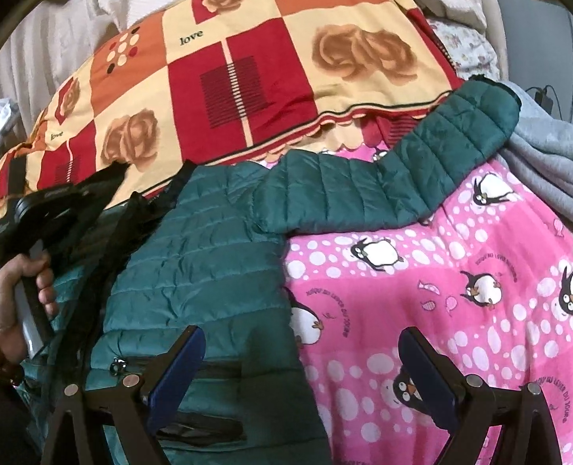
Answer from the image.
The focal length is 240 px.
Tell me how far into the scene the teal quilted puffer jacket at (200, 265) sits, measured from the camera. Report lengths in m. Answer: Approximately 0.234 meters
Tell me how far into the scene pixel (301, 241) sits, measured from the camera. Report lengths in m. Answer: Approximately 0.272 meters
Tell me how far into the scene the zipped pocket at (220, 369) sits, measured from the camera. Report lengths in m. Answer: Approximately 0.144 meters
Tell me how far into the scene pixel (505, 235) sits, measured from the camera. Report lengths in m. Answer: Approximately 0.165 meters
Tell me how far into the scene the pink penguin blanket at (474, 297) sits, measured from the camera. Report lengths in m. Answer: Approximately 0.176 meters
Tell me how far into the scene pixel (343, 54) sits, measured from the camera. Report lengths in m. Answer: Approximately 0.364 meters
